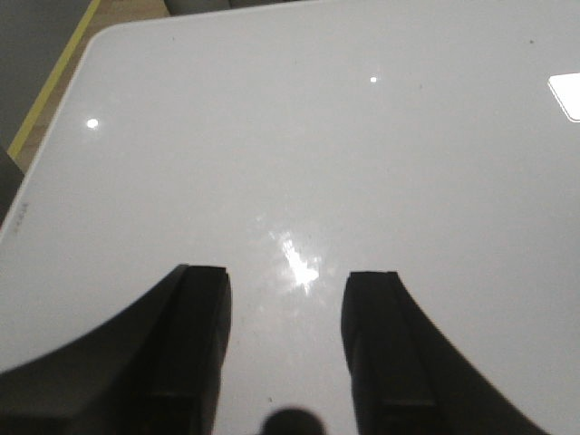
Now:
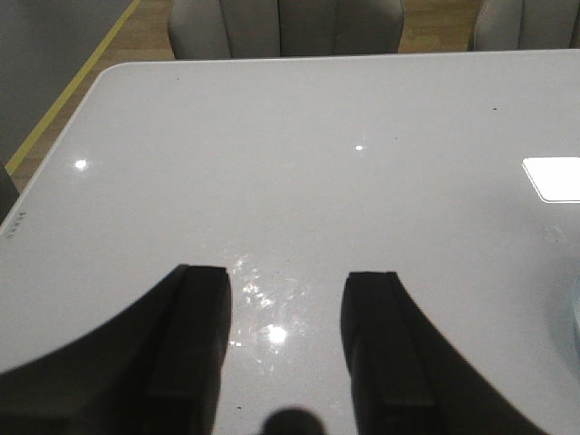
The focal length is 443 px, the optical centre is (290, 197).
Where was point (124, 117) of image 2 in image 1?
[121, 87]
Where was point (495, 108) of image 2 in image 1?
[531, 40]
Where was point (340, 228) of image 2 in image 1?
[363, 197]
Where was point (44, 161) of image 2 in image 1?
[43, 145]
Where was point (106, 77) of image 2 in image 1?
[98, 43]
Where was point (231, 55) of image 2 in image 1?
[230, 4]
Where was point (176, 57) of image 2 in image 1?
[170, 12]
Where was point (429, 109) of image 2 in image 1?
[454, 48]
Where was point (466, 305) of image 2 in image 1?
[510, 276]
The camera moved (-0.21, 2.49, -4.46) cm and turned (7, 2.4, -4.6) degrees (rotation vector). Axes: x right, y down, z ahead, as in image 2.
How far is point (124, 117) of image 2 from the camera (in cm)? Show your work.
Same point in image 1: (121, 87)
Lens distortion: small
Corrected for the turn = (121, 87) rotated by (-7, -2.4, 4.6) degrees = (111, 128)
Disparity in x = 111 - 124 = -13 px
Pixels from centre = 111 - 290 = -179 px
Depth = (focal length * move right - pixels from centre * move ahead) / disparity = (443 * (-0.21) - (-179) * (-4.46)) / (-13) = (-93.03 - 798.34) / (-13) = -891.37 / (-13) = 68.6 cm
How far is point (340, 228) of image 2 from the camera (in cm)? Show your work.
Same point in image 1: (363, 197)
Lens distortion: small
Corrected for the turn = (363, 197) rotated by (-7, -2.4, 4.6) degrees = (342, 256)
Disparity in y = 256 - 228 = 28 px
Pixels from centre = 256 - 197 = 59 px
Depth = (focal length * move down - pixels from centre * move ahead) / disparity = (443 * 2.49 - 59 * (-4.46)) / 28 = (1103.07 - (-263.14)) / 28 = 1366.21 / 28 = 48.8 cm
